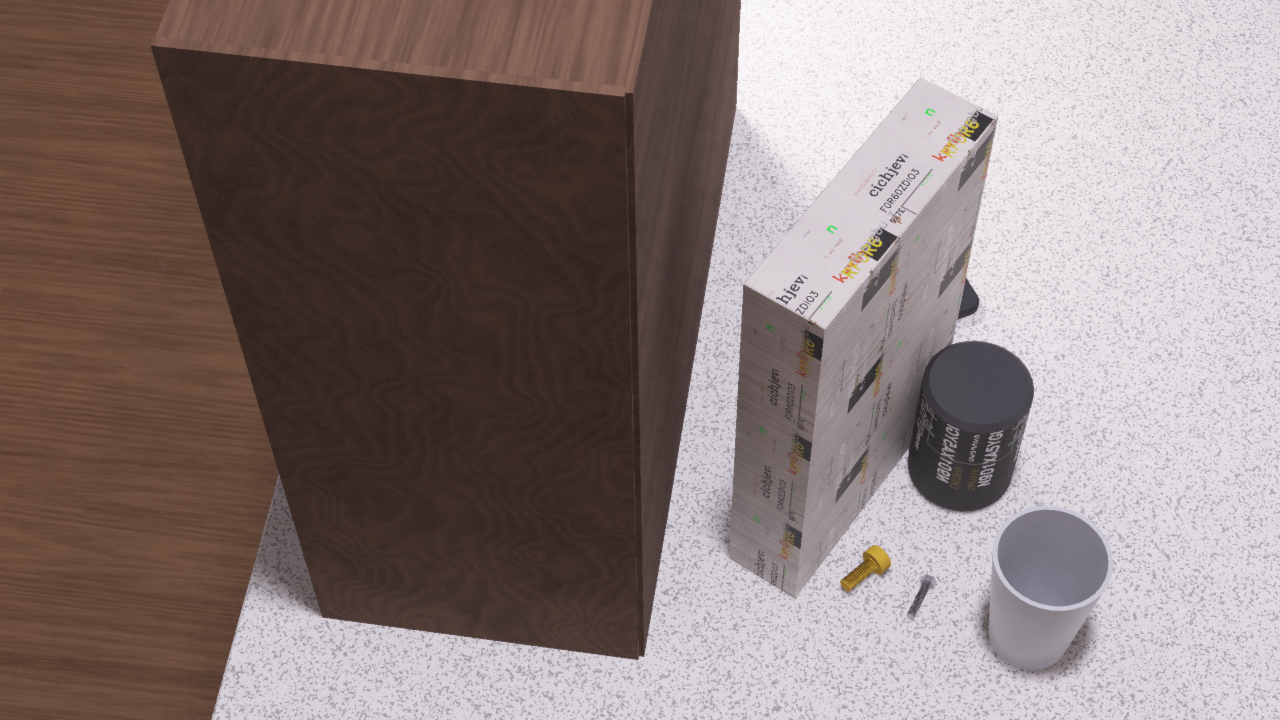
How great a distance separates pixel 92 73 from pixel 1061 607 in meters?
1.677

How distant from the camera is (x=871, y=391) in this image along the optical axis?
4.210ft

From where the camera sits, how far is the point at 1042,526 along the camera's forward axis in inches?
51.83

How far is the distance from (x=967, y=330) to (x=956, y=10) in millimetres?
327

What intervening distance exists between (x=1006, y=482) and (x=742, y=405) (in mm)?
263

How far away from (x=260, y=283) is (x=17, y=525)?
4.030 feet

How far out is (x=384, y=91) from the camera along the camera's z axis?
0.924m

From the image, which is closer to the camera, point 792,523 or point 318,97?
point 318,97

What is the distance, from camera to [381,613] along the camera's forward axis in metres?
1.365

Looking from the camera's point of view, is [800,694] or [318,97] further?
[800,694]

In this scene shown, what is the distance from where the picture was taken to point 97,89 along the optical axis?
253.4 centimetres

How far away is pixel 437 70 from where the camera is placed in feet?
2.993

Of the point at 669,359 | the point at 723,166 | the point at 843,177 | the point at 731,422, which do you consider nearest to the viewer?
the point at 843,177

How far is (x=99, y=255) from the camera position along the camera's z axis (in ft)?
7.829

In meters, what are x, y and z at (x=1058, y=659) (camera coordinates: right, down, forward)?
(0.279, 0.199, 1.357)

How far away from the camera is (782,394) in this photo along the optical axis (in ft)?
3.953

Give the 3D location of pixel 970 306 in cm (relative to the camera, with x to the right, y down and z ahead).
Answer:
(24.6, -4.0, 151.6)
